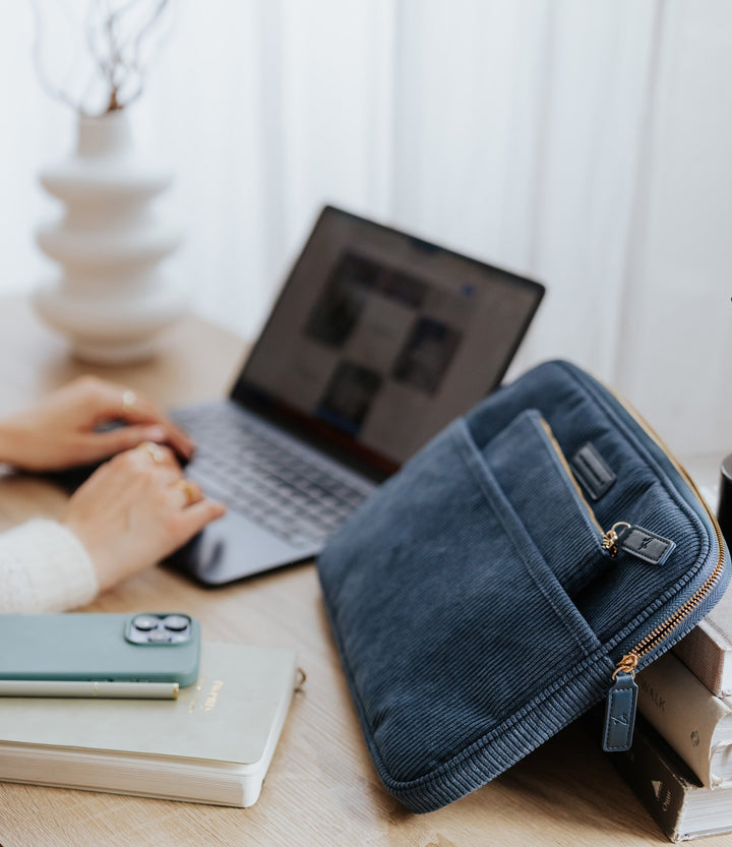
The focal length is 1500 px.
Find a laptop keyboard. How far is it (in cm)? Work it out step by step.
Pixel: (266, 475)
Edges: (173, 416), (342, 522)
Size in pixels = √((342 - 173)² + (522 - 416)²) = 199 px
Physical size ≈ 17.6 cm
Distance = focal length · physical size / size in pixels = 1500 · 17.6 / 199 = 132.7 cm
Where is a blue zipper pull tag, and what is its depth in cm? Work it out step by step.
Pixel: (621, 707)
Edges: (614, 751), (629, 653)
Size in pixels = √((629 - 614)² + (751 - 653)²) = 99 px
Physical size ≈ 6.0 cm
Distance = focal length · physical size / size in pixels = 1500 · 6.0 / 99 = 90.9 cm
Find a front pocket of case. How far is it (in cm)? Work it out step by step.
Pixel: (452, 621)
Edges: (413, 460), (489, 777)
Size in pixels = √((489 - 413)² + (777 - 460)²) = 326 px
Physical size ≈ 21.2 cm
Distance = focal length · physical size / size in pixels = 1500 · 21.2 / 326 = 97.5 cm
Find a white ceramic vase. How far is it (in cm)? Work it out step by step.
Pixel: (108, 246)
Edges: (102, 116), (114, 362)
Size in pixels = √((114 - 102)² + (362 - 116)²) = 246 px
Physical size ≈ 25.0 cm
Distance = focal length · physical size / size in pixels = 1500 · 25.0 / 246 = 152.4 cm
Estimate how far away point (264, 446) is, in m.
1.394
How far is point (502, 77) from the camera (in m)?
1.687
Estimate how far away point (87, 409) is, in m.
1.351
